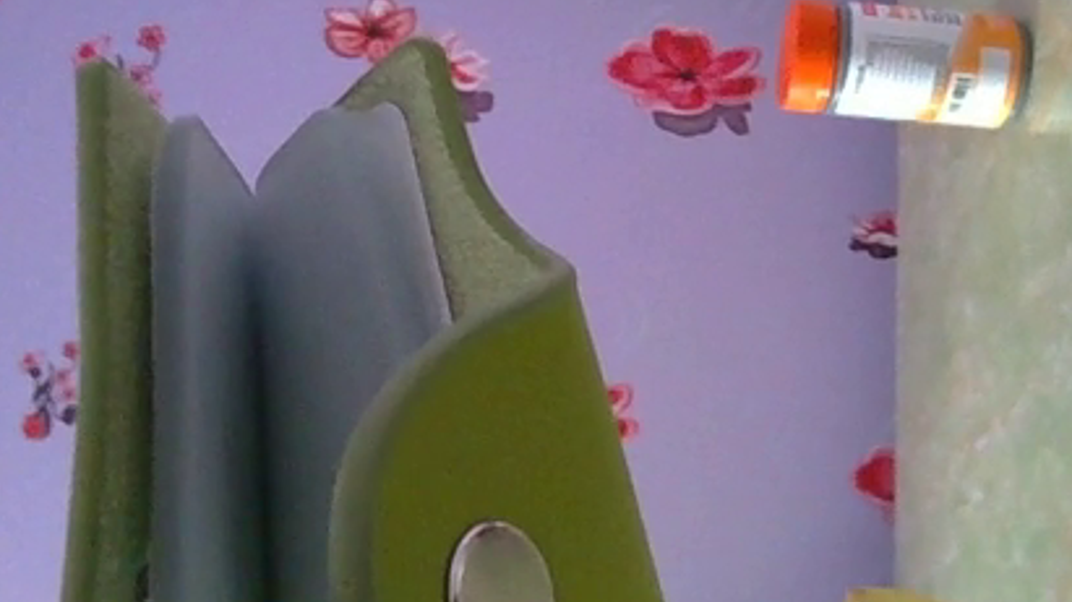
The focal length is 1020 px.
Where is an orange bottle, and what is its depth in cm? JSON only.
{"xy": [864, 61], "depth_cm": 45.3}
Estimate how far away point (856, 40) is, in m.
0.45
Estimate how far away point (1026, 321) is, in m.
0.44
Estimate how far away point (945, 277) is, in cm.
55.9
